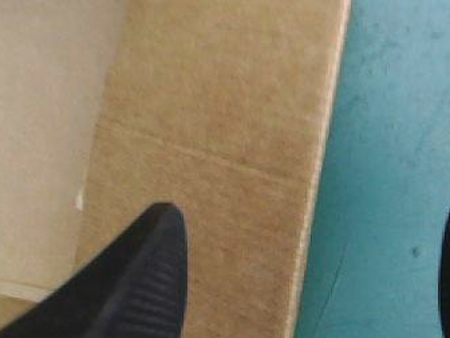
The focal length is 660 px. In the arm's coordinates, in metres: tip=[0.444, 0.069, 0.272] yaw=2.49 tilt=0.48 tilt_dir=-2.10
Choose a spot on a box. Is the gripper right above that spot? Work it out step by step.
Box: pixel (111, 10)
Where the gripper would land: (327, 191)
Error right in the picture ≈ -0.105 m
Error up in the picture ≈ 0.085 m
Picture right, in the arm's axes = (cos(yaw), sin(yaw)) = (cos(2.49), sin(2.49)) = (-0.795, 0.606)
Picture up, in the arm's axes = (-sin(yaw), cos(yaw)) = (-0.606, -0.795)
Move = error right × picture right + error up × picture up = -0.105 × (-0.795, 0.606) + 0.085 × (-0.606, -0.795) = (0.032, -0.131) m
Target = tip + move = (0.444, 0.069) + (0.032, -0.131) = (0.476, -0.062) m
Length of the move = √(0.032² + (-0.131)²) = 0.135 m
Lined up (within 0.02 m)? 0.135 ≥ 0.02, so no
